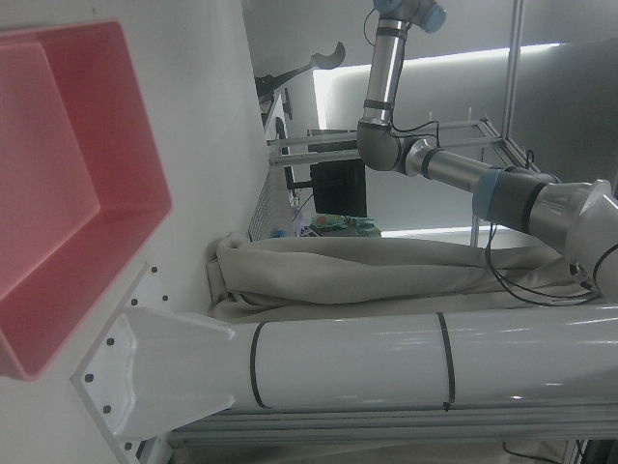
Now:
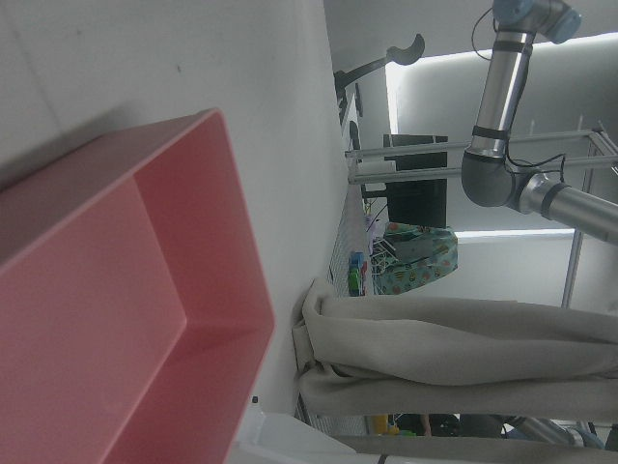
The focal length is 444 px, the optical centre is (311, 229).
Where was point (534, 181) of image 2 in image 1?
[415, 146]
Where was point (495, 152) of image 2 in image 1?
[383, 120]
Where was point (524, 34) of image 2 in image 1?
[400, 22]
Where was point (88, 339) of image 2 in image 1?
[15, 182]
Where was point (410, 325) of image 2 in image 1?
[307, 256]
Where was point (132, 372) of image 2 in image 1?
[51, 224]
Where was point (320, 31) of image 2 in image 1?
[235, 21]
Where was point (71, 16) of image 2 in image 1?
out of view
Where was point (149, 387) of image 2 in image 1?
[65, 242]
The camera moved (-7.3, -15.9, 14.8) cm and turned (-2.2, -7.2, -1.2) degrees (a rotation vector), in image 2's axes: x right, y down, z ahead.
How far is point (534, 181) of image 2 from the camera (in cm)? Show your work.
Same point in image 1: (415, 146)
Lens distortion: small
Corrected for the turn = (415, 146) rotated by (2.2, 7.2, 1.2) degrees = (479, 127)
Disparity in x = 479 - 534 = -55 px
Pixels from centre = 479 - 311 = 168 px
Depth = (focal length · move right - pixels from centre · move ahead) / disparity = (444 · (-7.3) - 168 · 14.8) / (-55) = (-3241.2 - 2486.4) / (-55) = -5727.6 / (-55) = 104.1 cm
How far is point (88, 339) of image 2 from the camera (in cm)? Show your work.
Same point in image 1: (15, 182)
Lens distortion: small
Corrected for the turn = (15, 182) rotated by (2.2, 7.2, 1.2) degrees = (90, 163)
Disparity in y = 163 - 339 = -176 px
Pixels from centre = 163 - 229 = -66 px
Depth = (focal length · move down - pixels from centre · move ahead) / disparity = (444 · (-15.9) - (-66) · 14.8) / (-176) = (-7059.6 - (-976.8)) / (-176) = -6082.8 / (-176) = 34.6 cm
